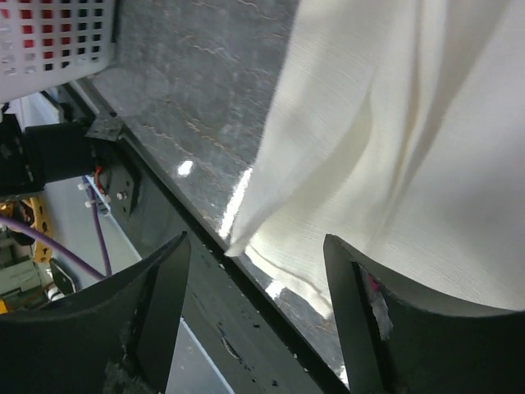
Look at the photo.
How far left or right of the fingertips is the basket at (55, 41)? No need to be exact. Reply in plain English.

0.15m to the left to line up with the basket.

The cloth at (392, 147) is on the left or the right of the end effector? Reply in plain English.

I'd say right.

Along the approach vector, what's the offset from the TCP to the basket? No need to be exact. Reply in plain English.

The basket is 0.17m ahead.

